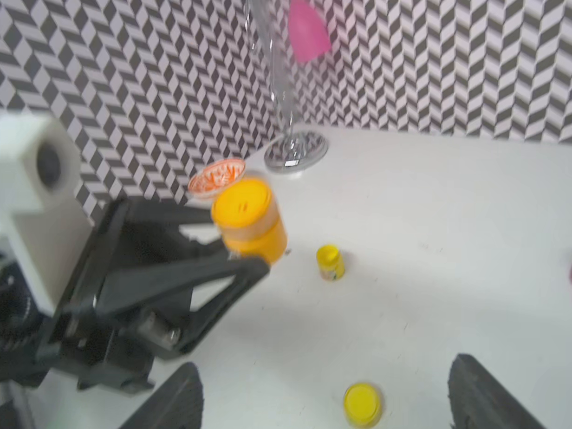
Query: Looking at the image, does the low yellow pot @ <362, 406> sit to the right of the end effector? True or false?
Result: true
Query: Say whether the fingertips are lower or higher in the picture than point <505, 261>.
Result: lower
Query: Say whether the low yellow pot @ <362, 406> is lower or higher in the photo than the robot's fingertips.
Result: lower
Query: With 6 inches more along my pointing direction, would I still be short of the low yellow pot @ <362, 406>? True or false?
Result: false
